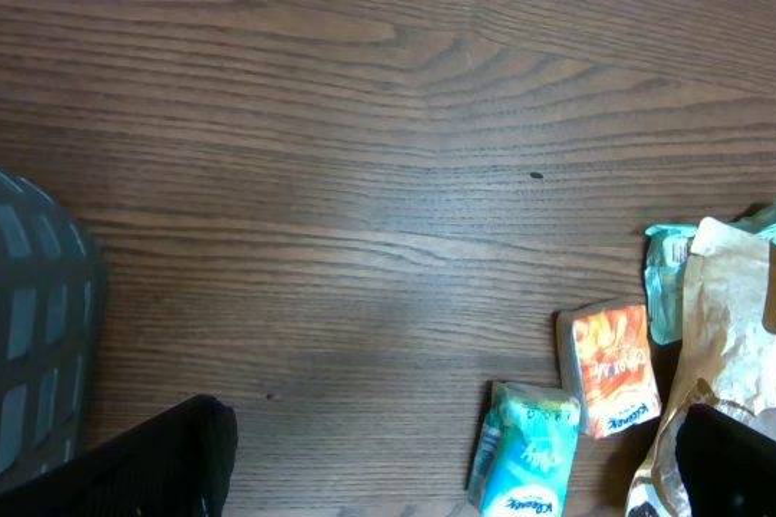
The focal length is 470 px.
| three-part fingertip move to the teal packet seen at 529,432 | Right by 4.3 centimetres, down by 12.8 centimetres, forward by 11.9 centimetres. |
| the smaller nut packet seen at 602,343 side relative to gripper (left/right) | Right. |
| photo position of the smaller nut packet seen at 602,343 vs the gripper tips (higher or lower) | Higher. |
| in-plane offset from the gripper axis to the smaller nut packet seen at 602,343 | Right by 8.9 centimetres, down by 9.5 centimetres. |
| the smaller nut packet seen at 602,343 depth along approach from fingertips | 15.7 centimetres. |
